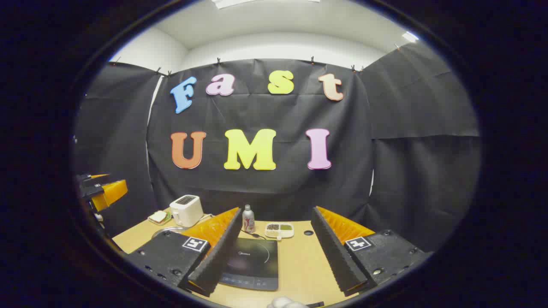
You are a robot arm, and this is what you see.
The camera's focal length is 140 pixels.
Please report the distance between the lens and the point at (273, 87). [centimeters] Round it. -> roughly 90 cm
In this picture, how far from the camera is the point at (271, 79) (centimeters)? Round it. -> roughly 90 cm
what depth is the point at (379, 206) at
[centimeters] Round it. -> roughly 66 cm
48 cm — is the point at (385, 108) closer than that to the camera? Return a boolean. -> false
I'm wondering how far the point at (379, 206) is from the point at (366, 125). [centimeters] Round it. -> roughly 65 cm
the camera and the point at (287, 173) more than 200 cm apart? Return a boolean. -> false
